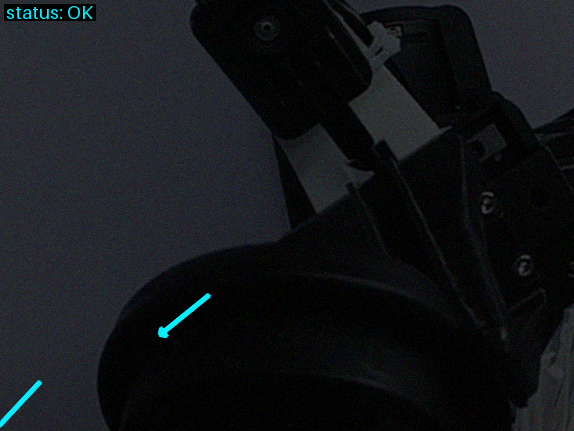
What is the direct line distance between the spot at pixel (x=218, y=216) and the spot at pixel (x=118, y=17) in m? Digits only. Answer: 0.321
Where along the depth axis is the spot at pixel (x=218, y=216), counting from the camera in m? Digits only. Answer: 0.765
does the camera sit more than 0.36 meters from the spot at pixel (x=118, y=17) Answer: Yes
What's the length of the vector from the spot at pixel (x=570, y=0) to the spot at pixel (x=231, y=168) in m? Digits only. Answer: 0.548
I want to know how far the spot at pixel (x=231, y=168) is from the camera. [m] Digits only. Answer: 0.795
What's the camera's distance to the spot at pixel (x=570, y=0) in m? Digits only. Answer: 0.560
